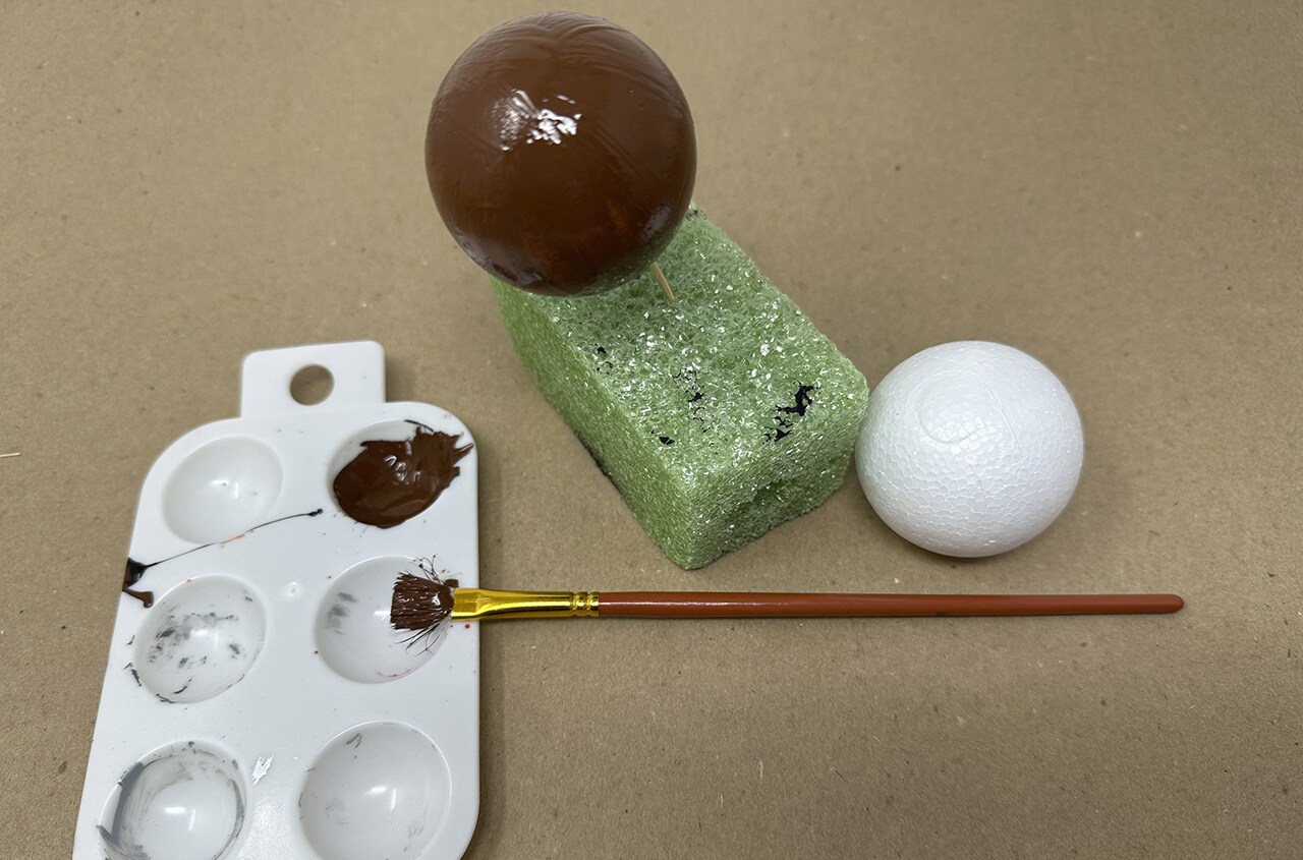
I'd like the distance from the camera to the brown painted styrofoam ball at (561,153).
23.9 centimetres
Under 10 centimetres from the camera, the white styrofoam ball at (969,447)?
nope
Say how far the gold metal ferrule at (521,604) is from the green foam block at (696,393).
6.4 centimetres
Range to the green foam block at (696,393)?
28.8 centimetres
What's the straight distance from the white styrofoam ball at (969,447) over to the brown painted styrofoam ball at (561,153)?
11.3 centimetres
So how far away from us is the paintbrush at (729,605) in this picture?
29.7 centimetres
How distant is the paintbrush at (729,605) from pixel (79,299)?
21.1 centimetres
